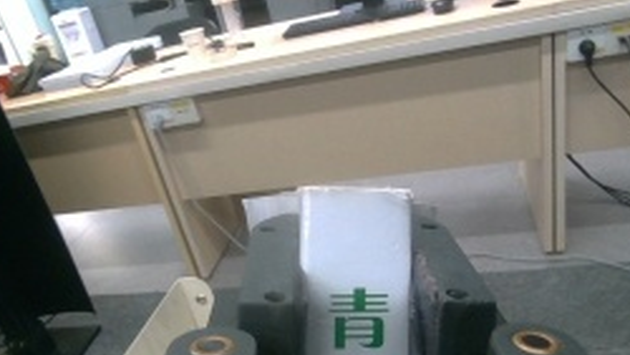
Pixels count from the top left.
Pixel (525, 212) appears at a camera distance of 6.3ft.
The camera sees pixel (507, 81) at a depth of 4.9ft.
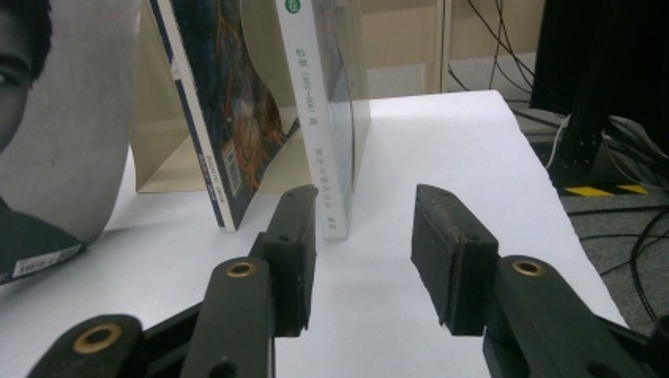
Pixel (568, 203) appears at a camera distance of 3.8ft.
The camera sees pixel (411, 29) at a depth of 4.7ft.
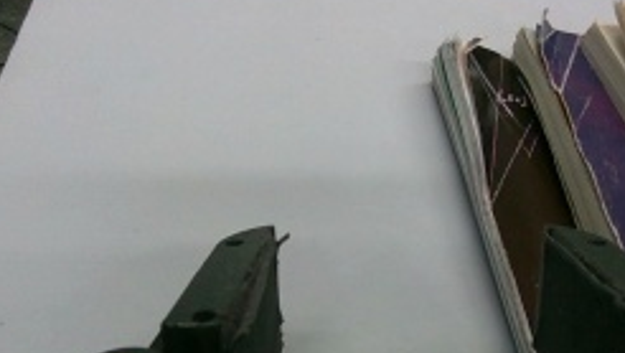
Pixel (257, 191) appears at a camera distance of 0.5ft.
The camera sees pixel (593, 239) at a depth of 0.3ft.
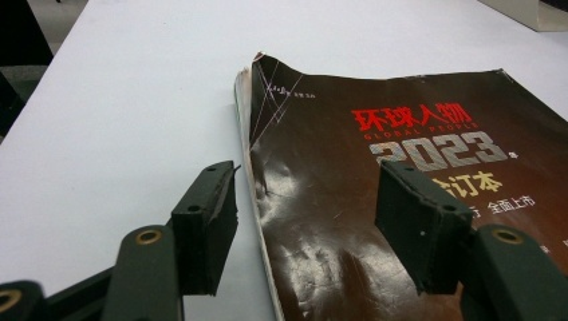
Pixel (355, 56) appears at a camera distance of 0.8ft.
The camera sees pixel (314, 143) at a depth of 0.5ft.
